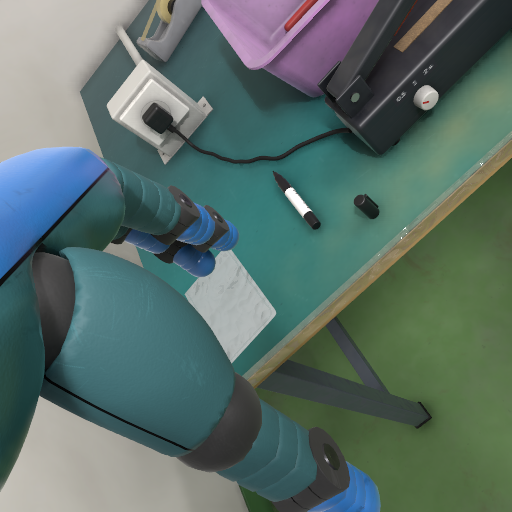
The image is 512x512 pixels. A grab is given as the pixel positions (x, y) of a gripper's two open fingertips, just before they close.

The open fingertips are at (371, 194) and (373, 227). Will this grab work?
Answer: Yes

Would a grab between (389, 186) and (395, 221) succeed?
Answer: No

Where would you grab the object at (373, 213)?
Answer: [[359, 223], [384, 197]]

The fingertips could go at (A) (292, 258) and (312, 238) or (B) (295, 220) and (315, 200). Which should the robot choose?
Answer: B

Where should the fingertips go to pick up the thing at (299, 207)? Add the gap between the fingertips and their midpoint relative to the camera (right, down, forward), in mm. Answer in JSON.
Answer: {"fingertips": [[287, 208], [306, 189]], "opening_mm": 36, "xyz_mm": [53, -74, 622]}

